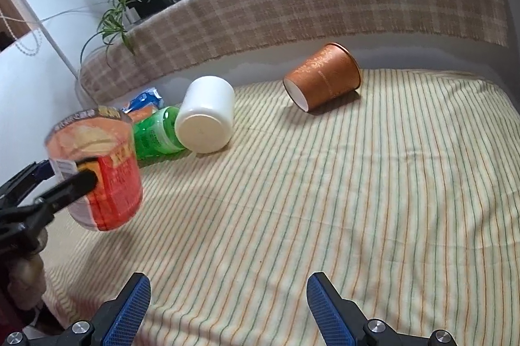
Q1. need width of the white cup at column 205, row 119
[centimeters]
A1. Approximately 6.4 cm

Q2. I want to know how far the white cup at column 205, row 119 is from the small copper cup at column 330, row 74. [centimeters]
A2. Approximately 15.7 cm

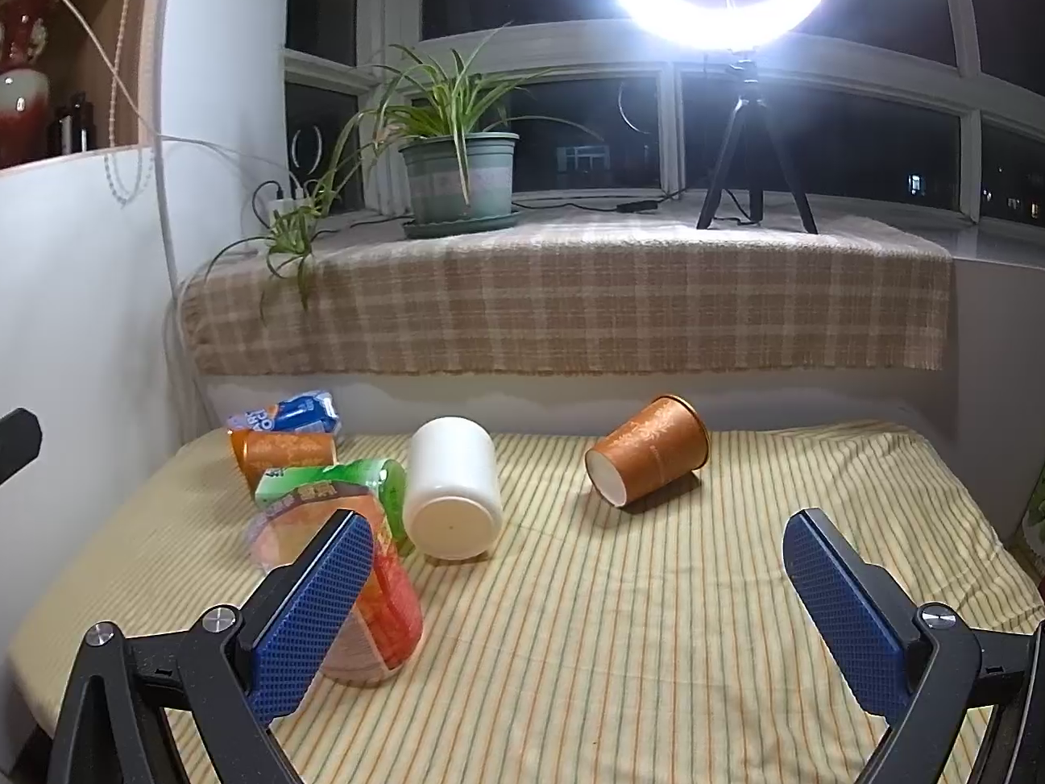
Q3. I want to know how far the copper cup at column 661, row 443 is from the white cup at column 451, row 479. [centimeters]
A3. Approximately 16.0 cm

